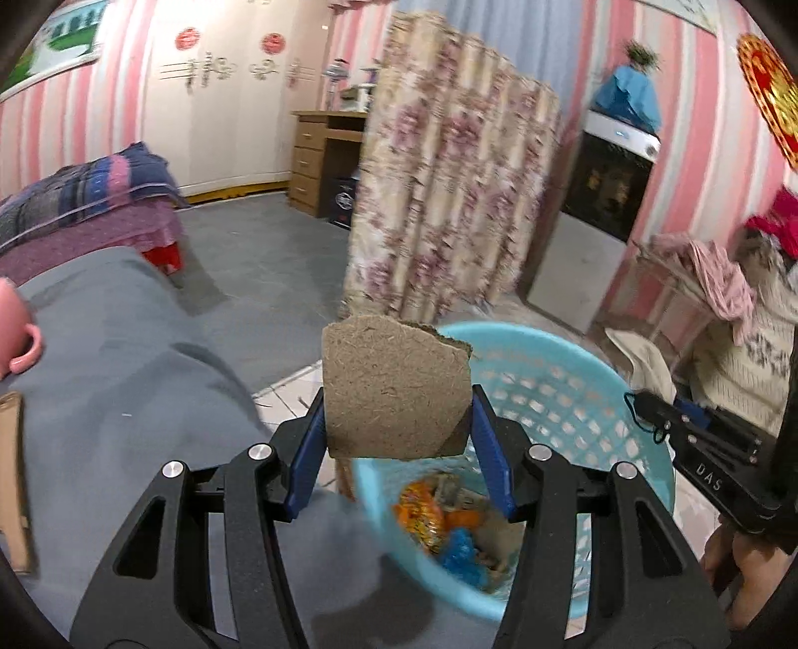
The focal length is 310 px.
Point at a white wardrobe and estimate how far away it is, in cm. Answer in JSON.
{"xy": [206, 134], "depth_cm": 171.3}
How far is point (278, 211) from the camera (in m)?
1.99
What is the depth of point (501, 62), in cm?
61.2
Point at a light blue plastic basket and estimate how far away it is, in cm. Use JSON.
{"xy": [541, 382], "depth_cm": 28.6}
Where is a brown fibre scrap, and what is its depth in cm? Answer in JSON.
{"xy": [397, 382], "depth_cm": 10.7}
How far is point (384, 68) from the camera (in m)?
0.54
